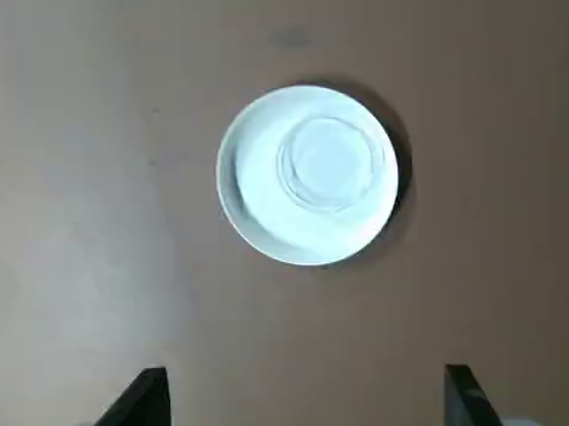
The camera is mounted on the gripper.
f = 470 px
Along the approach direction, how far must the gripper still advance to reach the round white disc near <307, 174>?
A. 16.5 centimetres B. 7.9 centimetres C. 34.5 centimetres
C. 34.5 centimetres
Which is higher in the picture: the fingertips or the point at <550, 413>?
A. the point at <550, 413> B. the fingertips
B. the fingertips
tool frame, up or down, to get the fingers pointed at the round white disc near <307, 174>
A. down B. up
B. up
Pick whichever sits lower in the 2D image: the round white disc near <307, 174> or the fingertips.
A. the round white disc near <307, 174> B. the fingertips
B. the fingertips
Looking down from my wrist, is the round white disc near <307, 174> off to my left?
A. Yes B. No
A. Yes
